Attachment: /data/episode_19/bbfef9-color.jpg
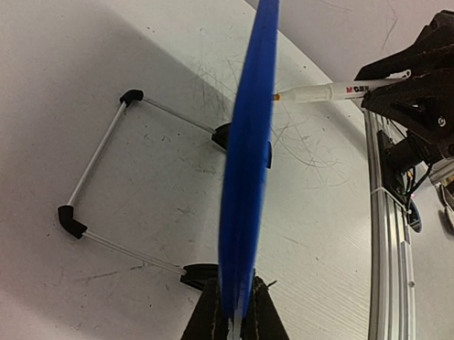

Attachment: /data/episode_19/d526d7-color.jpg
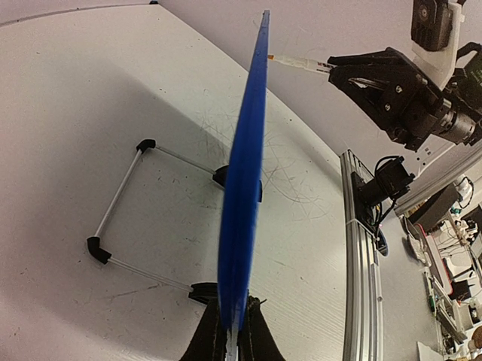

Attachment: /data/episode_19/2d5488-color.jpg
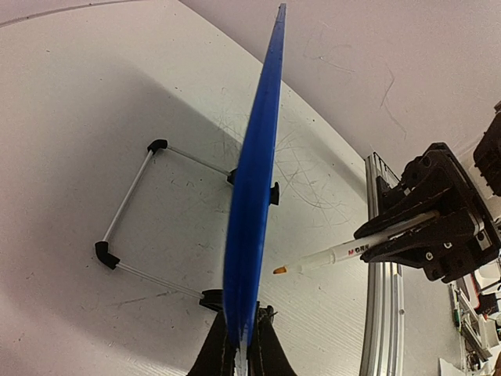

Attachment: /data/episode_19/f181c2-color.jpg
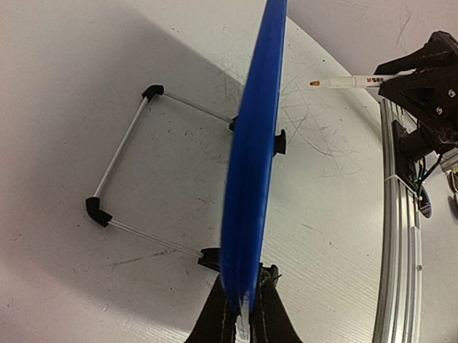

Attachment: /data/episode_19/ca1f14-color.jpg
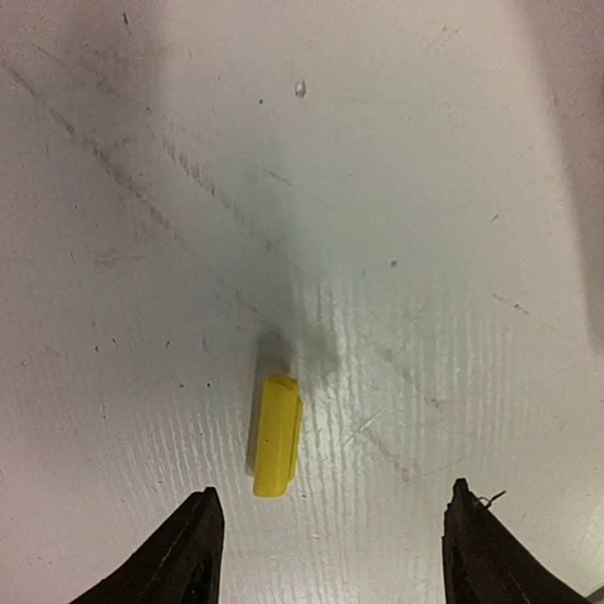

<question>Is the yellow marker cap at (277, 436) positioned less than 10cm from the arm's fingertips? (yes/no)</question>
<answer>yes</answer>
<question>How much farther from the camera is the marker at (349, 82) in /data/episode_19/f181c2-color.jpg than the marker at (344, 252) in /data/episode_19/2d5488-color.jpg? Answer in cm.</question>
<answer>6.6cm</answer>
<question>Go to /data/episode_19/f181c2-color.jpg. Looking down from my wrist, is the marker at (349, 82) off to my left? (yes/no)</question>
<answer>no</answer>
